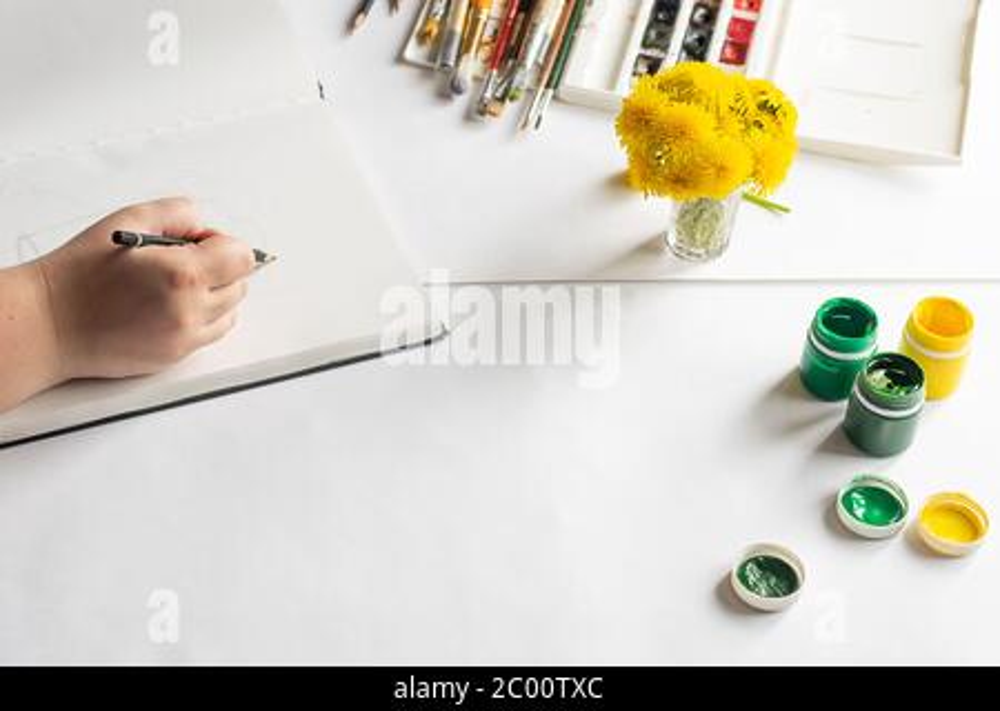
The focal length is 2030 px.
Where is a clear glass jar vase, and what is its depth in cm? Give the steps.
Position in the image: (701, 227)
Edges: (672, 252), (741, 196)
Span in the image = sqrt((741 - 672)^2 + (252 - 196)^2) = 89 px
True span ≈ 4.6 cm
Distance = focal length * true span / span in the image = 2030 * 4.6 / 89 = 104.9 cm
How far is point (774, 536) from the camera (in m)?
0.95
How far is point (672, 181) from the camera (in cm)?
100.3
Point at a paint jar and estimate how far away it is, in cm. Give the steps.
Position in the image: (938, 343)
Edges: (938, 296), (941, 398)
Span in the image = sqrt((941 - 938)^2 + (398 - 296)^2) = 102 px
True span ≈ 5.0 cm
Distance = focal length * true span / span in the image = 2030 * 5.0 / 102 = 99.5 cm
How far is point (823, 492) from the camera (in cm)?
96.9
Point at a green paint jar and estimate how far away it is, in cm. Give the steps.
Position in the image: (838, 347)
Edges: (821, 398), (856, 301)
Span in the image = sqrt((856 - 821)^2 + (398 - 301)^2) = 103 px
True span ≈ 5.1 cm
Distance = focal length * true span / span in the image = 2030 * 5.1 / 103 = 100.5 cm
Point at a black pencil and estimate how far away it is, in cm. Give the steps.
Position in the image: (172, 243)
Edges: (112, 236), (276, 258)
Span in the image = sqrt((276 - 112)^2 + (258 - 236)^2) = 165 px
True span ≈ 8.1 cm
Distance = focal length * true span / span in the image = 2030 * 8.1 / 165 = 99.7 cm
